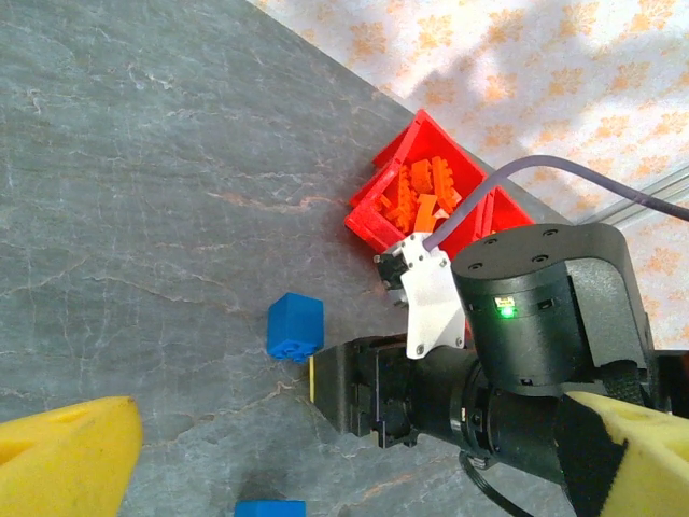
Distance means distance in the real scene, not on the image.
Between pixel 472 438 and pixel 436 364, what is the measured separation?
47 millimetres

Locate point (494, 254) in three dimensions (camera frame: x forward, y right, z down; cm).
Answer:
(19.2, 7.1, -0.2)

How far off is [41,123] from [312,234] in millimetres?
226

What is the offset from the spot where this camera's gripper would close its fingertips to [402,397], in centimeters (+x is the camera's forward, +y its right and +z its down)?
(16.2, 3.7, 4.9)

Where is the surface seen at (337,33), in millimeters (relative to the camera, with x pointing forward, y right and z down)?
(583, -2, -312)

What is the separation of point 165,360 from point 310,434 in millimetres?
117

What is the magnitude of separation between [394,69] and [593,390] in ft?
1.869

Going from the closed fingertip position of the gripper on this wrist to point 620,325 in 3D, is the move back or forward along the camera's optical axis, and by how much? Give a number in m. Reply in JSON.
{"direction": "forward", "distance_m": 0.067}

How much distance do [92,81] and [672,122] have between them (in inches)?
33.14

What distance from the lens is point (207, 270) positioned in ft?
1.052

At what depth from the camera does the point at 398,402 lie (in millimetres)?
254

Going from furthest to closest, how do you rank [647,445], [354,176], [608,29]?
[608,29] > [354,176] > [647,445]

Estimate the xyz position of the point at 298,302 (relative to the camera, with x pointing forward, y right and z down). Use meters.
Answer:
(0.318, -0.030, 0.032)

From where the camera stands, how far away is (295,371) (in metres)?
0.327

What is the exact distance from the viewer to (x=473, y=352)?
240 millimetres

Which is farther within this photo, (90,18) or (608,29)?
(608,29)

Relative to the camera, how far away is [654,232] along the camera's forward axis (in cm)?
80.9

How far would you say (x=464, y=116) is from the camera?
69.5cm

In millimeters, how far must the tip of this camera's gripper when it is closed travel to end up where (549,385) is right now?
120

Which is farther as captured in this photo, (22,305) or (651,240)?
(651,240)

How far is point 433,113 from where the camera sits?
2.259ft

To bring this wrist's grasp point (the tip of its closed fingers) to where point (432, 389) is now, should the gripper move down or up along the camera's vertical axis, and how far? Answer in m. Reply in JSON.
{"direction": "down", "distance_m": 0.039}

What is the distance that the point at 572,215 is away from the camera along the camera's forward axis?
0.880 metres

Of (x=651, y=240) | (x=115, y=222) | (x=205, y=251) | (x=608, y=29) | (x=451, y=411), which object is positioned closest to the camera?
(x=451, y=411)

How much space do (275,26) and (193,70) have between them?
7.00 inches

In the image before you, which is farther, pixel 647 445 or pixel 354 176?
pixel 354 176

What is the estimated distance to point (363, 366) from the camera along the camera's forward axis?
0.262m
